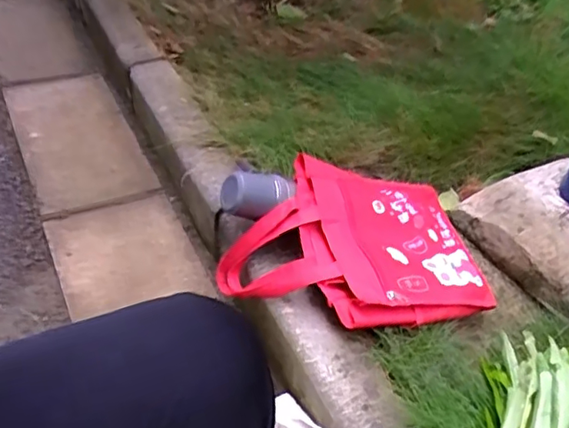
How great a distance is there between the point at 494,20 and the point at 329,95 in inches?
27.54

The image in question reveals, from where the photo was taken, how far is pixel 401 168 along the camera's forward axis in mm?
1107

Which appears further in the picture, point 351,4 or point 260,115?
point 351,4

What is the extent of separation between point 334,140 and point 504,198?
327mm

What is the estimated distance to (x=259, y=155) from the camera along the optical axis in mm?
1008

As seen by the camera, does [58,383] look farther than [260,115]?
No

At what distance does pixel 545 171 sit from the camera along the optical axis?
3.369ft

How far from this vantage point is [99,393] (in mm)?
371

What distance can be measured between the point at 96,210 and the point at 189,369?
761 mm

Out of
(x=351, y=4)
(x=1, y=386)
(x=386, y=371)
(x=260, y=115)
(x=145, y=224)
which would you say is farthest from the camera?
(x=351, y=4)

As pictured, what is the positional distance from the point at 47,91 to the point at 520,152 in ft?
3.432

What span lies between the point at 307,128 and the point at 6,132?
0.692 meters

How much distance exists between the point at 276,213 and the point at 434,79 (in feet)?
2.244

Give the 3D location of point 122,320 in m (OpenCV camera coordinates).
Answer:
(-0.117, 0.077, 0.417)

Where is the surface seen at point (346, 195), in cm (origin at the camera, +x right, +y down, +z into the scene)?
(9.5, -2.8, 88.8)

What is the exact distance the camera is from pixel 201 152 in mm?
1037

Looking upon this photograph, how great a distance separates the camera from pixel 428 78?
1326 millimetres

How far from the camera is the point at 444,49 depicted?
1.390 m

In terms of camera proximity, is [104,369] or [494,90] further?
[494,90]

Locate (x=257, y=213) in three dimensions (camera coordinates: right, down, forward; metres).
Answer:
(-0.039, -0.001, 0.859)

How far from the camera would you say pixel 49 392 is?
1.198 feet

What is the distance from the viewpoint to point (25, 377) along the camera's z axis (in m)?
0.369

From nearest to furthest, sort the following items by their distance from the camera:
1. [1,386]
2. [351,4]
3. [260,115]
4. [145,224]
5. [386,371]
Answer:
1. [1,386]
2. [386,371]
3. [145,224]
4. [260,115]
5. [351,4]
